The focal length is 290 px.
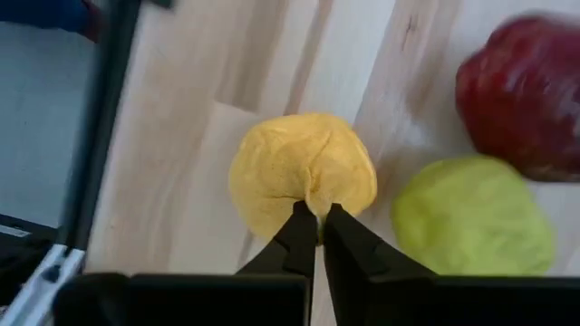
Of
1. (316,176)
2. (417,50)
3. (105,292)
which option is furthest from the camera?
(417,50)

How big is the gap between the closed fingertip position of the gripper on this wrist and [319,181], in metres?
0.013

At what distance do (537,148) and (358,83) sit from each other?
0.095 meters

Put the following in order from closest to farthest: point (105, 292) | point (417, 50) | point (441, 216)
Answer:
point (105, 292), point (441, 216), point (417, 50)

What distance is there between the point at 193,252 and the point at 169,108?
0.095 metres

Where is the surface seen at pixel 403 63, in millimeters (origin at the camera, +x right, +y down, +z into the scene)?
(69, -61, 179)

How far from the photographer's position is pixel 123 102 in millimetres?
179

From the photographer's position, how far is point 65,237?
0.629ft

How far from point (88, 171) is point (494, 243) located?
226 millimetres

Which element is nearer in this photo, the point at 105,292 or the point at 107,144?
the point at 105,292

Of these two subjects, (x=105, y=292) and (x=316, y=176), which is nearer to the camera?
(x=105, y=292)

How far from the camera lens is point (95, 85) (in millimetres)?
176

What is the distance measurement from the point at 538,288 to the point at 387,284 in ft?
0.069

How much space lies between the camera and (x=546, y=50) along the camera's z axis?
0.123 meters

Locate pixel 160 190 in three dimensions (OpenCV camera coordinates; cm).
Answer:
(-8.3, 1.7, 18.8)

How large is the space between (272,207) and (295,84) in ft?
0.282

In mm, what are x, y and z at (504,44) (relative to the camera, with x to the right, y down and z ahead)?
(100, -56, 136)

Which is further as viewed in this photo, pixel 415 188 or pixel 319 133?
pixel 415 188

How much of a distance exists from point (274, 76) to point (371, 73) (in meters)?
0.059

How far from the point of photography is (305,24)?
0.174 meters

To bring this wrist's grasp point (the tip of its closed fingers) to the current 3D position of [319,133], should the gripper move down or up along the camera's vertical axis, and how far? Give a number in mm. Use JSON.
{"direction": "up", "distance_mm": 32}

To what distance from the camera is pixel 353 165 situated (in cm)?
12.5

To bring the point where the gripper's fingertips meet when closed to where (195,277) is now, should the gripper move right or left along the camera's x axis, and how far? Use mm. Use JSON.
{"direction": "left", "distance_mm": 22}

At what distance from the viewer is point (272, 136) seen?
0.132m

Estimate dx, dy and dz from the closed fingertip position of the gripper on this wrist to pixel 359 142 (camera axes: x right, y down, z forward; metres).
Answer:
(0.021, -0.029, 0.027)

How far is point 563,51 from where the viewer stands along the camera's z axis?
0.397ft

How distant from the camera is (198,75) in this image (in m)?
0.177
